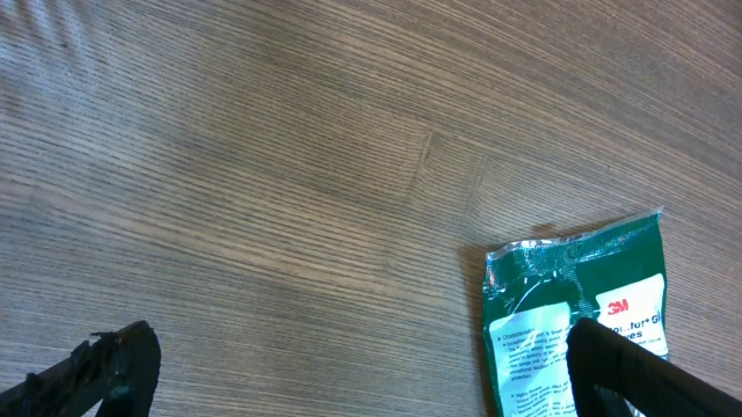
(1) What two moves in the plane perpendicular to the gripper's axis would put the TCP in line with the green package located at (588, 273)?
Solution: Right 5.2in, down 2.5in.
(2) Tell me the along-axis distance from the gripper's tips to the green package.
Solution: 4.6in.
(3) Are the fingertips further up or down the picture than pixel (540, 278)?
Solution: Down.
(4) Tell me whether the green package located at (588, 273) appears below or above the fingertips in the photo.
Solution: Above.
